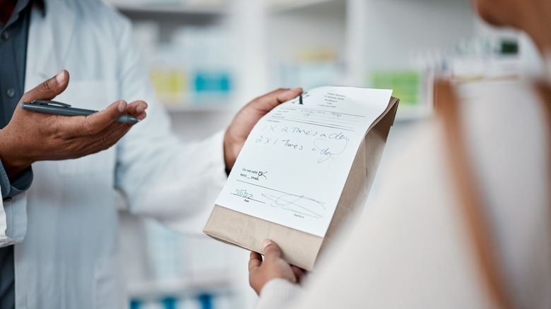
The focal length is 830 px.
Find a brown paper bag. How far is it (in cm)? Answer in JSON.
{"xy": [296, 238], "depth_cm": 93.4}
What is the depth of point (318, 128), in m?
0.993
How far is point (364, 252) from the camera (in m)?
0.769
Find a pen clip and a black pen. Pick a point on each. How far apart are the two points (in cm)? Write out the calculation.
Pen clip: pixel (50, 103), depth ≈ 103.2 cm
Black pen: pixel (68, 109), depth ≈ 101.8 cm
Difference in the image plane ≈ 2.7 cm
Depth difference = 103.2 - 101.8 = 1.4 cm
Total distance = sqrt(difference in the image plane^2 + depth difference^2) = sqrt(2.7^2 + 1.4^2) = 3.0 cm
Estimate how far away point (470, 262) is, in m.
0.730
